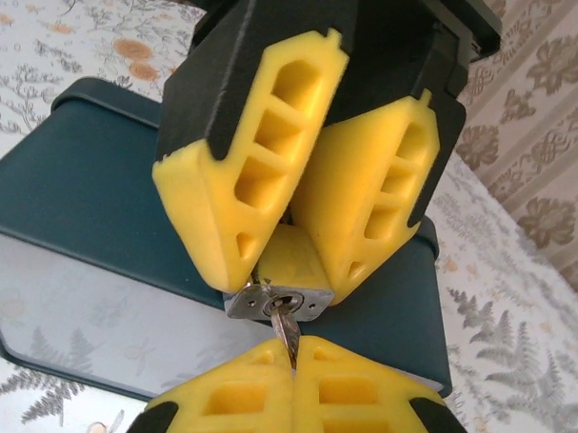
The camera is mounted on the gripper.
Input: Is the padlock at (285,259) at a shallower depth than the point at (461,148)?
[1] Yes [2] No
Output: 1
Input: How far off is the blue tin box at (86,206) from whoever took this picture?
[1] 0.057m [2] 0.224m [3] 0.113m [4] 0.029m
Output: 3
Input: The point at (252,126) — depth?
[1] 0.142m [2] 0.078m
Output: 2
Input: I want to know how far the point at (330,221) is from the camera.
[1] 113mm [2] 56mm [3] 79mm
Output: 1
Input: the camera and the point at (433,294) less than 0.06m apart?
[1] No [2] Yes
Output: 1
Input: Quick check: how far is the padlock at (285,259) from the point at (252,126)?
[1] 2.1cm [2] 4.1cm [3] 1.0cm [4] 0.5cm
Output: 2
